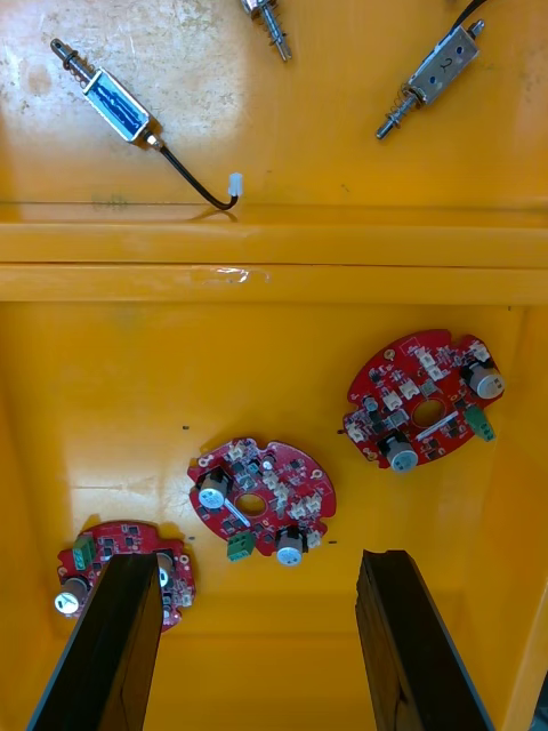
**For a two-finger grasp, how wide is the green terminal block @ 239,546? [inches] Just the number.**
0.7

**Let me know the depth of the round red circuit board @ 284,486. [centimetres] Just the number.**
27.2

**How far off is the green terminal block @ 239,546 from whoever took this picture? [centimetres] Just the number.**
28.6

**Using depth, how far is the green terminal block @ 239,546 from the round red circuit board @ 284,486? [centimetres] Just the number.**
5.4

